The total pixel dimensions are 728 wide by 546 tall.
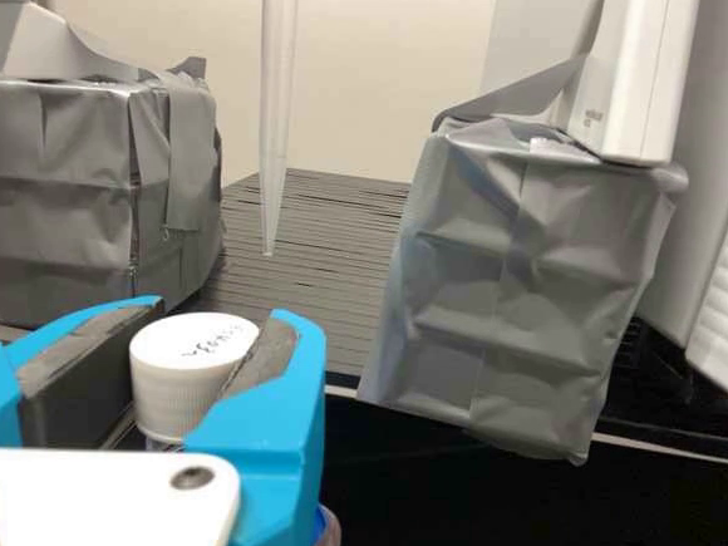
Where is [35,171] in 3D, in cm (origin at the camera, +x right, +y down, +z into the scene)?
(-13.9, -4.3, 23.6)

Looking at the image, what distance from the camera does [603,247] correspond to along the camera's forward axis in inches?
7.30

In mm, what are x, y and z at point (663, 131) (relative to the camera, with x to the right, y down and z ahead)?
(89, -42, 165)

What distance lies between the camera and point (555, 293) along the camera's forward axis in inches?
7.64

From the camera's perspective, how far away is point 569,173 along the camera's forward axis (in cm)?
17.9

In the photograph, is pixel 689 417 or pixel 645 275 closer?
pixel 645 275

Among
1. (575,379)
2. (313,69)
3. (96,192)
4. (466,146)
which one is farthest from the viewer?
(313,69)

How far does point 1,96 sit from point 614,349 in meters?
0.262

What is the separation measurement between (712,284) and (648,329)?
6.1 centimetres

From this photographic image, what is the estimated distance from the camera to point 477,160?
0.600 feet

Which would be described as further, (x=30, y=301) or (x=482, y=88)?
(x=482, y=88)

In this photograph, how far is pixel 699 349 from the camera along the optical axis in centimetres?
19.9

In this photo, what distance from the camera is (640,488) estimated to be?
0.245 m

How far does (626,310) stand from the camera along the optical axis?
192 millimetres

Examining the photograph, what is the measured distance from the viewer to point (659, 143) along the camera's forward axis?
166 mm

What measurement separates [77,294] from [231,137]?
0.625 m

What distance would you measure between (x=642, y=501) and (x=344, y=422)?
13.8 centimetres
